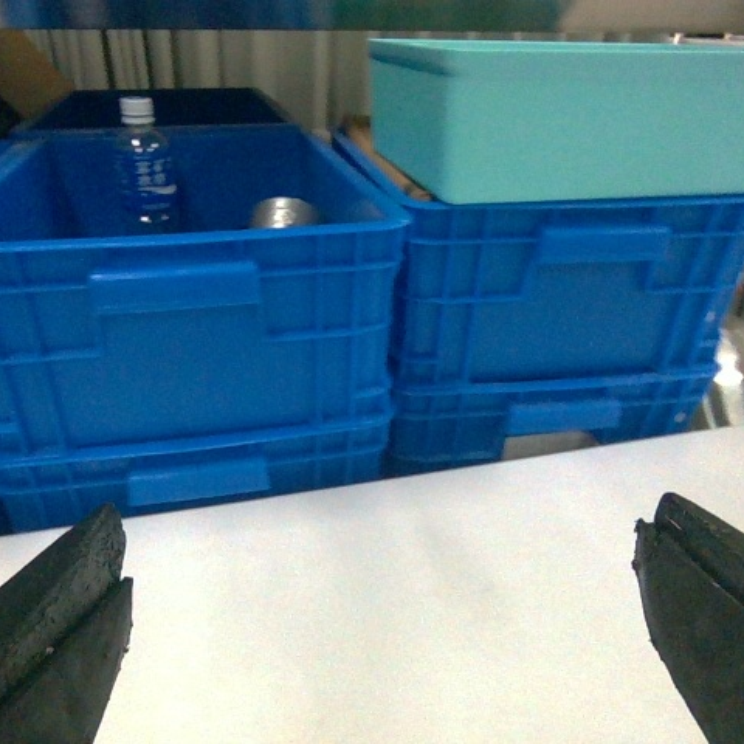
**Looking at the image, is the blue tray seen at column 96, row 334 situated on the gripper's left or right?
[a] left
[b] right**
a

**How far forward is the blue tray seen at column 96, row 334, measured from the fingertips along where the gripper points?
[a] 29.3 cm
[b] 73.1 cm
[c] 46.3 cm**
a

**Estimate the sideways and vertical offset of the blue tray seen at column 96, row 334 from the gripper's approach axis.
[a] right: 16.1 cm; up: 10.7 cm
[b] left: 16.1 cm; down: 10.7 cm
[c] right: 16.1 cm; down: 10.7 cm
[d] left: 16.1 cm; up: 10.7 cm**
b

